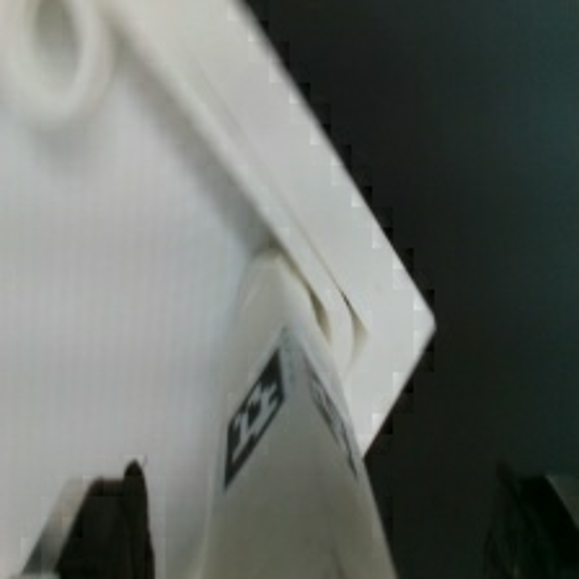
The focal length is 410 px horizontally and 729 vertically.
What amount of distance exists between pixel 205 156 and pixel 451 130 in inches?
4.32

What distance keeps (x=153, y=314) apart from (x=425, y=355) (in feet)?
0.421

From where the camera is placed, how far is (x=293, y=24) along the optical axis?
0.560 feet

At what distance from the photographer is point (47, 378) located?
17.9 cm

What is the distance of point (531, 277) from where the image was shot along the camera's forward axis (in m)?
0.202

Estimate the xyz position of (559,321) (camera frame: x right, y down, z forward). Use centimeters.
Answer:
(13.5, 1.0, 20.7)

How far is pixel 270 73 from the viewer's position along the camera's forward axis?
0.146 metres

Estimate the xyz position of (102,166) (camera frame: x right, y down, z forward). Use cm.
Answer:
(-7.8, -2.7, 16.7)

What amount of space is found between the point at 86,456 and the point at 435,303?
16.7cm

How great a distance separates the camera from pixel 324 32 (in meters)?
0.173

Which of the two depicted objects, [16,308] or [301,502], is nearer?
[301,502]

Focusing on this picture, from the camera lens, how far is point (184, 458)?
191mm

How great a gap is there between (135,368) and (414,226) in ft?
0.434

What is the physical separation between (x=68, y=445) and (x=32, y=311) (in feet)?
0.122

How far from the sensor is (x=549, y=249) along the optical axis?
0.201 metres

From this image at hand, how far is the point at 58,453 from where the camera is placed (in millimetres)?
184

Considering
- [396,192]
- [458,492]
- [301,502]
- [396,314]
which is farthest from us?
[458,492]

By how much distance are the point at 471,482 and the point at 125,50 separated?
0.661 ft

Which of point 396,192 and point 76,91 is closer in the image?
point 76,91

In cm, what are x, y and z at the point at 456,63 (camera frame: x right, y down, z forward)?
(7.2, -5.5, 18.2)

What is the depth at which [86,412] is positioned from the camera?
0.183 m

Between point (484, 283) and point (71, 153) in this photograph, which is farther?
point (484, 283)

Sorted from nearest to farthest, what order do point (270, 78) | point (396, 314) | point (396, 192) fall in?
1. point (270, 78)
2. point (396, 314)
3. point (396, 192)
